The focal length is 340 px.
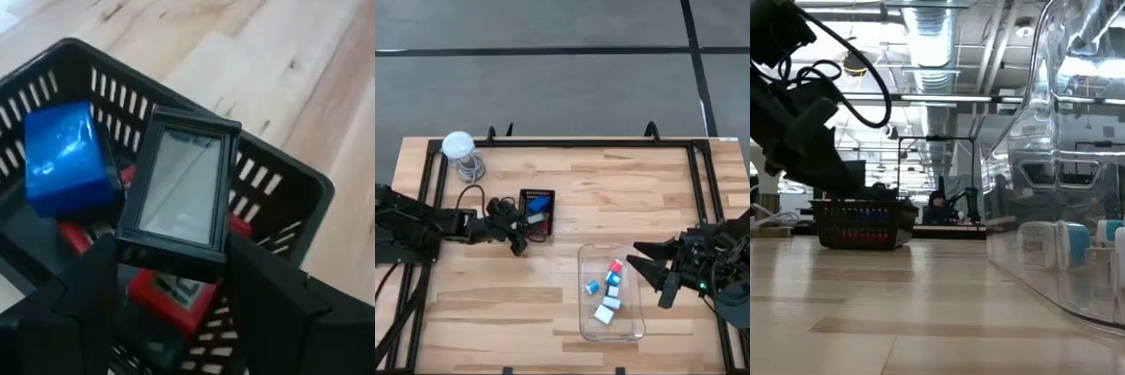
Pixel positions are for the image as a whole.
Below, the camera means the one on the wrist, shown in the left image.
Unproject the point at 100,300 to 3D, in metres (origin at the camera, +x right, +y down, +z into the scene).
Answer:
(-0.018, 0.023, 0.067)

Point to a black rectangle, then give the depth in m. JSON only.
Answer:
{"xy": [179, 193], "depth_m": 0.113}

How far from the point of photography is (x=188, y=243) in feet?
0.33

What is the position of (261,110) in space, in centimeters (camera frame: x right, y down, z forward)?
(5.3, -5.6, 25.5)

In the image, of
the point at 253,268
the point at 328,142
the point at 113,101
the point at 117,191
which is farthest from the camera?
the point at 328,142

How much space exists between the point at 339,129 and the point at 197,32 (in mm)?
141

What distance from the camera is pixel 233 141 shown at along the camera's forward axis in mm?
126

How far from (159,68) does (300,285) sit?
0.738 feet

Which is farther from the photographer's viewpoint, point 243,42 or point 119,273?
point 243,42

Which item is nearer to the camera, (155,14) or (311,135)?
(311,135)

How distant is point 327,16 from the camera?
1.126ft

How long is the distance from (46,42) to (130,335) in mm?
230

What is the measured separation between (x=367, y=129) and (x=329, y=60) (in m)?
0.08

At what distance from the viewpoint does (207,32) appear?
298mm

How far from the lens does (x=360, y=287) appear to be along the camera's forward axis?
0.632ft

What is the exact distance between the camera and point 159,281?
159 mm

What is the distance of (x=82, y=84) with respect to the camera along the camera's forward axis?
0.615 ft

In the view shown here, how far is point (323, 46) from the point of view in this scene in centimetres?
31.3
